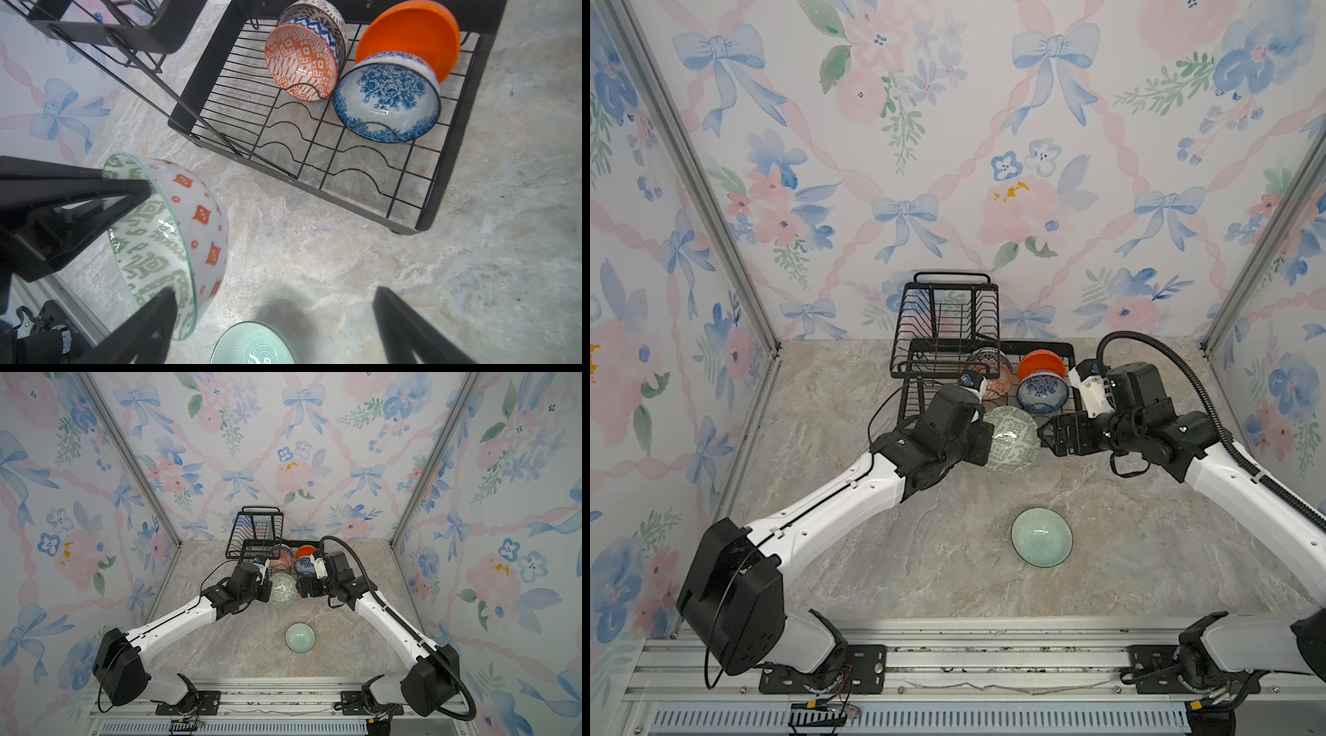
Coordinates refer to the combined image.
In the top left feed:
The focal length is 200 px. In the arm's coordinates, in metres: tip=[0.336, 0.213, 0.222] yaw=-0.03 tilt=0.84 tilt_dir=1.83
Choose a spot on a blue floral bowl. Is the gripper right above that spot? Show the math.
Blue floral bowl: at (387, 100)
Spot straight below the gripper: (325, 272)
Error right in the image ≈ 0.103 m
Error up in the image ≈ 0.208 m
Image right, in the arm's axes = (cos(yaw), sin(yaw)) = (cos(-0.03), sin(-0.03)) = (1.000, -0.030)
Image up, in the arm's axes = (-sin(yaw), cos(yaw)) = (0.030, 1.000)
Move = error right · image right + error up · image up = 0.103 · (1.000, -0.030) + 0.208 · (0.030, 1.000) = (0.109, 0.205) m
Goal = tip + move = (0.336, 0.213) + (0.109, 0.205) = (0.445, 0.418) m
Distance to move = √(0.109² + 0.205²) = 0.232 m
Lined up (within 0.02 m)? 0.232 ≥ 0.02, so no
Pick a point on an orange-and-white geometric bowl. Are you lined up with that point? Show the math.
Orange-and-white geometric bowl: at (302, 66)
Spot straight below the gripper: (325, 272)
Error right in the image ≈ -0.014 m
Error up in the image ≈ 0.305 m
Image right, in the arm's axes = (cos(yaw), sin(yaw)) = (cos(-0.03), sin(-0.03)) = (1.000, -0.030)
Image up, in the arm's axes = (-sin(yaw), cos(yaw)) = (0.030, 1.000)
Move = error right · image right + error up · image up = -0.014 · (1.000, -0.030) + 0.305 · (0.030, 1.000) = (-0.005, 0.305) m
Goal = tip + move = (0.336, 0.213) + (-0.005, 0.305) = (0.331, 0.518) m
Distance to move = √((-0.005)² + 0.305²) = 0.305 m
Lined up (within 0.02 m)? 0.305 ≥ 0.02, so no
